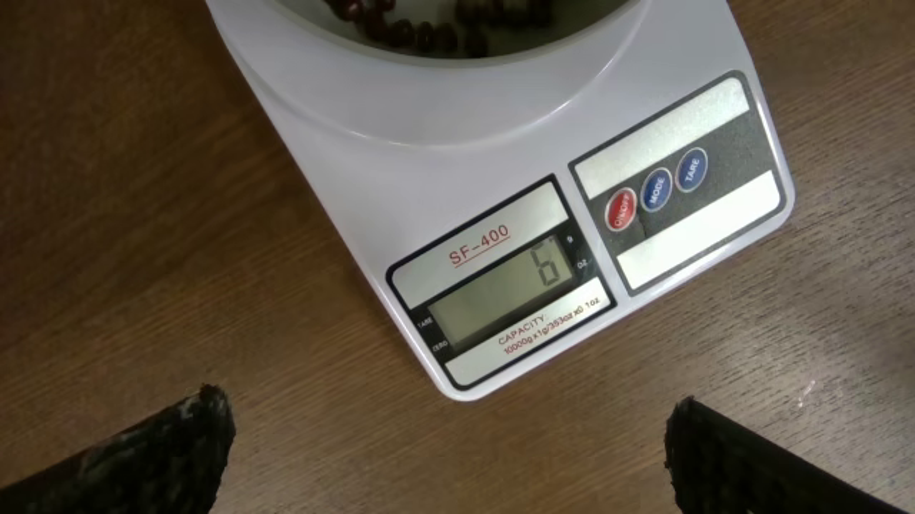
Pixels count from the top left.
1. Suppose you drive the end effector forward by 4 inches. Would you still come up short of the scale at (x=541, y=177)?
No.
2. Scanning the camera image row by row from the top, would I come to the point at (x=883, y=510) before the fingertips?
No.
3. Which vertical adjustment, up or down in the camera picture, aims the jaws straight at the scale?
Up.
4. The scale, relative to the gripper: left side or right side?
Right.
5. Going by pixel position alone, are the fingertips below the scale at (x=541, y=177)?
Yes.
